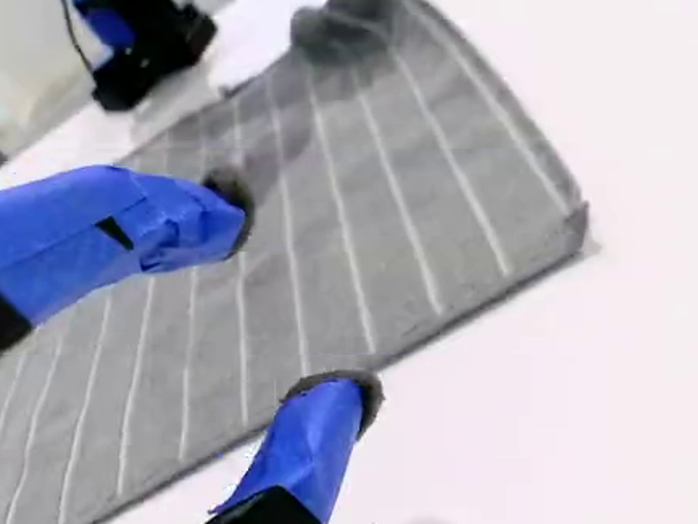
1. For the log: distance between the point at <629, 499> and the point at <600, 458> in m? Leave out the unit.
0.012
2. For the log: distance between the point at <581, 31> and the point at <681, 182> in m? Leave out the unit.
0.103
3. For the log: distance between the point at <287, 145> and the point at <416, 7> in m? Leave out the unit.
0.088
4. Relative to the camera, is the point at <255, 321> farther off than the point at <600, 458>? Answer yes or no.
yes
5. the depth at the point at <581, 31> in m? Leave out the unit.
0.288
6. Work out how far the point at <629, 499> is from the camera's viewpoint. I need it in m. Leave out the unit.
0.156
